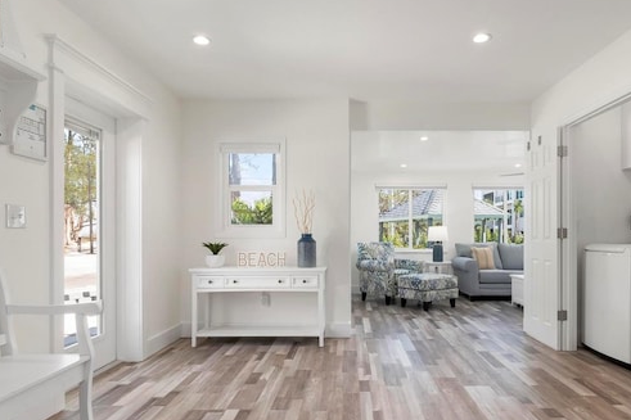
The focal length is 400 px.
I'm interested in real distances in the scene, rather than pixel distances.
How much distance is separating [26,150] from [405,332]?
3599 millimetres

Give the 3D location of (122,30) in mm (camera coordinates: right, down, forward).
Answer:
(-1309, -1225, 2924)

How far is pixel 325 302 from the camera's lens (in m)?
4.02

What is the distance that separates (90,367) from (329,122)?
303 centimetres

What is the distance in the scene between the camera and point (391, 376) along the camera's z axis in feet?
9.23

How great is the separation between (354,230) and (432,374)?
15.9ft

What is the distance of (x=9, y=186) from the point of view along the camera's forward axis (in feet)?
7.20

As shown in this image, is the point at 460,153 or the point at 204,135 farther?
the point at 460,153

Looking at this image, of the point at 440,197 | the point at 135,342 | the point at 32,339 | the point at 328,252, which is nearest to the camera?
the point at 32,339

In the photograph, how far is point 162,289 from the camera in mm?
3780

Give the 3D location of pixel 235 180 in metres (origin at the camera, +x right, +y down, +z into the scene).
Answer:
(-0.82, -0.30, 4.29)

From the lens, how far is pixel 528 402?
2286mm

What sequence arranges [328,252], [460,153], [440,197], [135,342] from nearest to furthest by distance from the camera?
[135,342], [328,252], [460,153], [440,197]

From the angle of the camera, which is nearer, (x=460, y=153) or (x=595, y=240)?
(x=595, y=240)

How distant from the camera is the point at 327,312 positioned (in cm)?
402

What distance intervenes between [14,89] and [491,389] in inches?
127

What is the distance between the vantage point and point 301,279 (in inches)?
148

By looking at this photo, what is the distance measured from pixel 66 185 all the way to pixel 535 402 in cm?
347

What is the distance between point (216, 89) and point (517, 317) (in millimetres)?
4432

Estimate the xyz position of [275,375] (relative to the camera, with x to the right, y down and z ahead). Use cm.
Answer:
(-29, 124, 292)

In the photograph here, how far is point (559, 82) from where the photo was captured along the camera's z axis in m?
3.55

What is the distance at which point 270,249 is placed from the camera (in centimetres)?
414

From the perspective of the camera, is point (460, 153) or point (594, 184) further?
point (460, 153)
